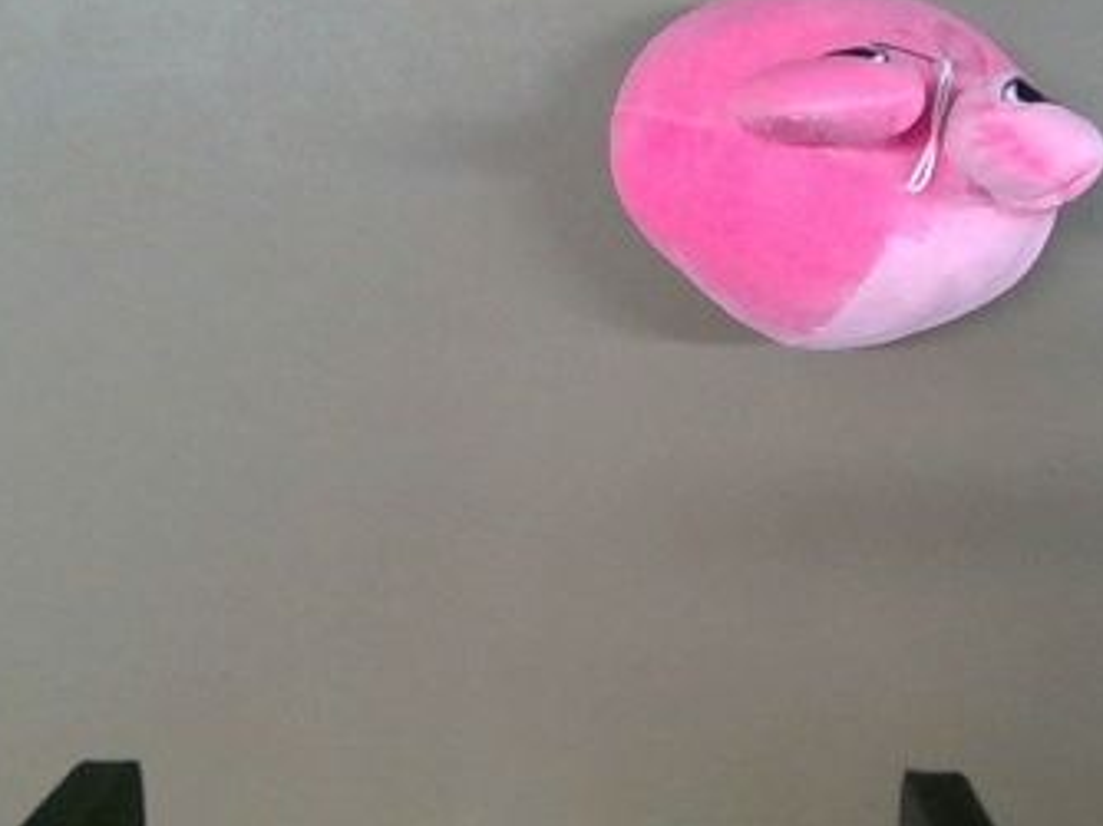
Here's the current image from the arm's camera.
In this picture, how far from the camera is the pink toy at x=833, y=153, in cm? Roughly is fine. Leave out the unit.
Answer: 46
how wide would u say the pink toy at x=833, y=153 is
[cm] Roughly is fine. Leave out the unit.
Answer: 17
